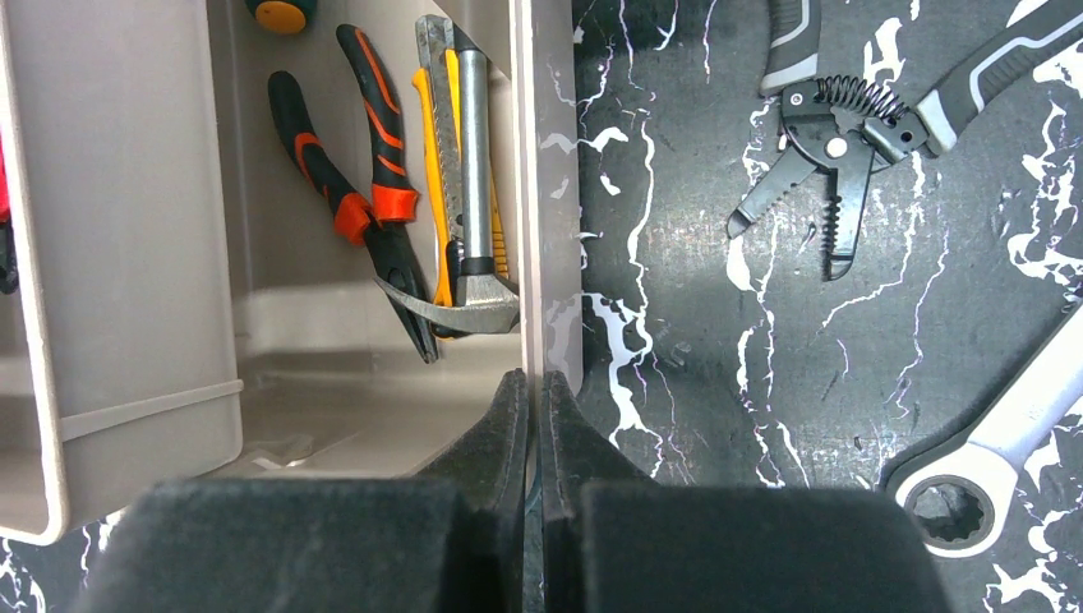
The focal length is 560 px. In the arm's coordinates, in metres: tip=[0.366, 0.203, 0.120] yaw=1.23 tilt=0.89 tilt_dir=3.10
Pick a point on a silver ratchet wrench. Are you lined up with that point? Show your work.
Silver ratchet wrench: at (976, 462)
Going straight down, the gripper lands at: (616, 346)
Offset right in the image ≈ 0.135 m
Offset up in the image ≈ -0.038 m
Image right, in the arm's axes = (cos(yaw), sin(yaw)) = (cos(1.23), sin(1.23)) = (0.334, 0.942)
Image up, in the arm's axes = (-sin(yaw), cos(yaw)) = (-0.942, 0.334)
Move = offset right × image right + offset up × image up = 0.135 × (0.334, 0.942) + (-0.038) × (-0.942, 0.334) = (0.081, 0.114) m
New position = tip + move = (0.366, 0.203) + (0.081, 0.114) = (0.447, 0.317) m
Distance to move = √(0.081² + 0.114²) = 0.140 m
Lined up (within 0.02 m)? 0.140 ≥ 0.02, so no
